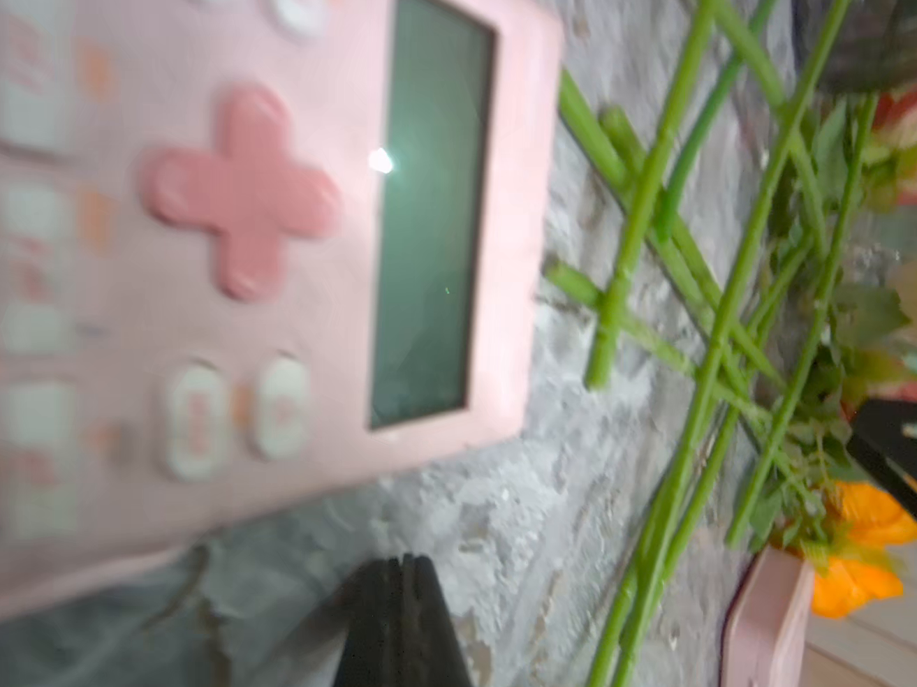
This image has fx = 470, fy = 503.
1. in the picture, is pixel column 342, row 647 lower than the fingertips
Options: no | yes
yes
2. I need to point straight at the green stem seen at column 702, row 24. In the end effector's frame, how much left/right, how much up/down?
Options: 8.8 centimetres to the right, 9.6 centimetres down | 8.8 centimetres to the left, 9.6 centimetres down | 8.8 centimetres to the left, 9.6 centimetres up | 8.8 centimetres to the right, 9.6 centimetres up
8.8 centimetres to the right, 9.6 centimetres up
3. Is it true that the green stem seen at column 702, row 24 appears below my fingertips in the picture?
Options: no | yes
no
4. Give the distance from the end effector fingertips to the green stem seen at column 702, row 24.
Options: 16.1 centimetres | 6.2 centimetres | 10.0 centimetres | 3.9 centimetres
16.1 centimetres
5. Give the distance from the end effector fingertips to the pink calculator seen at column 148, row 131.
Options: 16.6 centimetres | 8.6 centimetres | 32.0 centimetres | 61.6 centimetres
8.6 centimetres
